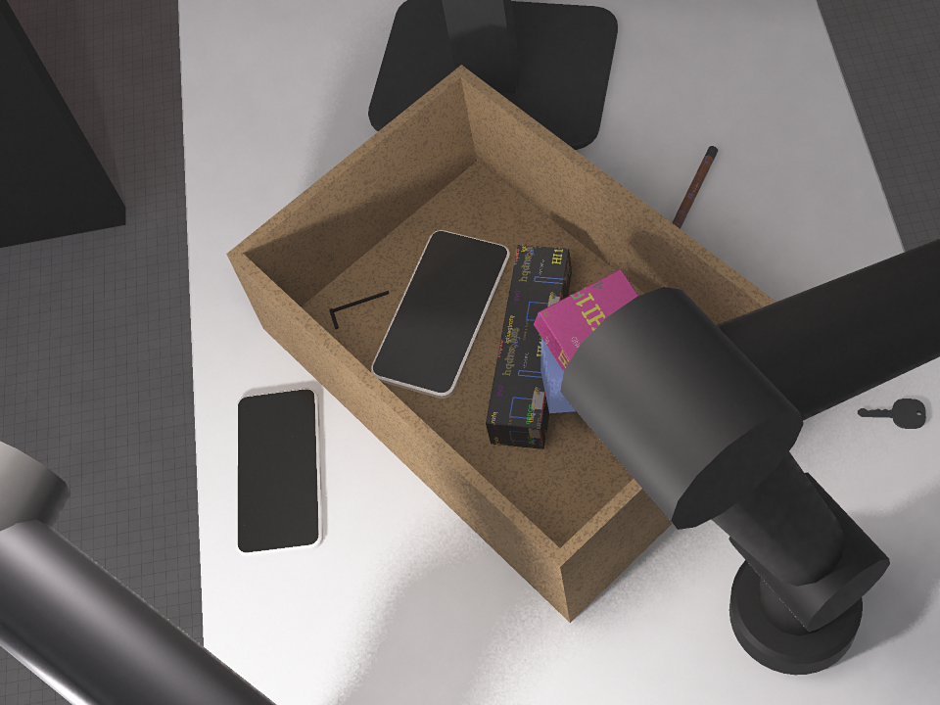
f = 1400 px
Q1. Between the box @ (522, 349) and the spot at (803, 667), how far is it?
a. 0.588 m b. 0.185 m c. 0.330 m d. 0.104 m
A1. c

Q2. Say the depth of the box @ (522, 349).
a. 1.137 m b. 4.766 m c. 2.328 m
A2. a

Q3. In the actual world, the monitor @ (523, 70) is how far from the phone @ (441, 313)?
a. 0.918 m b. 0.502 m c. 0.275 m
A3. c

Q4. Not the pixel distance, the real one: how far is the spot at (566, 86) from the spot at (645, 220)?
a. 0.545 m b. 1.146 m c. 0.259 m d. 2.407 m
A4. c

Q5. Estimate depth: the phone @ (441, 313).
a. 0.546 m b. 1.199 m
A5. b

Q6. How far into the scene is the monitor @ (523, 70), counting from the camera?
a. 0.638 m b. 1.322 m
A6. b

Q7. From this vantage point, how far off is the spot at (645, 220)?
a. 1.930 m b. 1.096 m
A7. b

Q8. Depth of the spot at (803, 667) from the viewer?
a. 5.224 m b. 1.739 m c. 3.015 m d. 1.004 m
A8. d

